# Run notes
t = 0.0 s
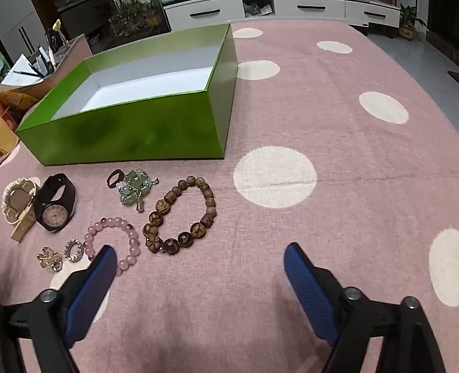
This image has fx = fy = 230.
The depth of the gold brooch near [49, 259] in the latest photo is 6.3 inches.
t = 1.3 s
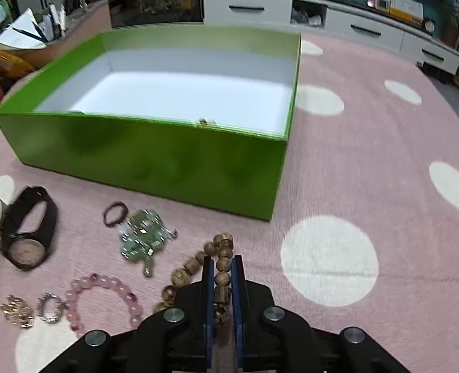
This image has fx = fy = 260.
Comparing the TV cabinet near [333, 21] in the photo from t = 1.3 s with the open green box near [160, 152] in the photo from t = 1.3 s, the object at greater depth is the TV cabinet.
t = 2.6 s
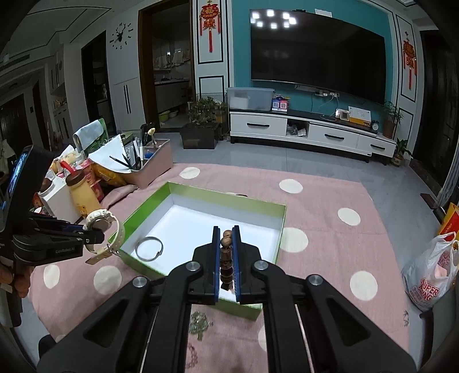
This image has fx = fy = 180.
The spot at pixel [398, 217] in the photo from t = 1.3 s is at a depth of 7.1 inches.
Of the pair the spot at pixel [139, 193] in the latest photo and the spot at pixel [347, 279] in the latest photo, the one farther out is the spot at pixel [139, 193] in the latest photo.
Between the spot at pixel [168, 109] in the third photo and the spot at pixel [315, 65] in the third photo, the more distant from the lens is the spot at pixel [168, 109] in the third photo.
